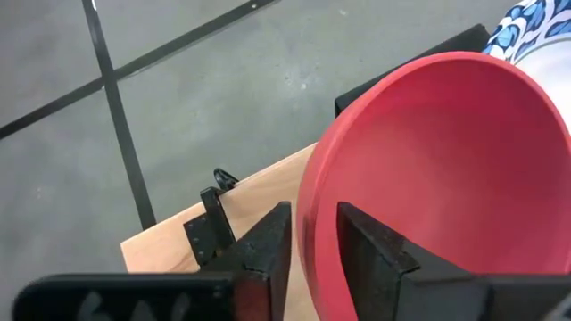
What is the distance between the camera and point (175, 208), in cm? 131.2 centimetres.
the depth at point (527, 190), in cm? 15.6 centimetres.
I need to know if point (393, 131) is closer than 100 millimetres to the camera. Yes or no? No.
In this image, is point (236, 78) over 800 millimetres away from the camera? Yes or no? Yes.
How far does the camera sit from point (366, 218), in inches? 3.5 inches.
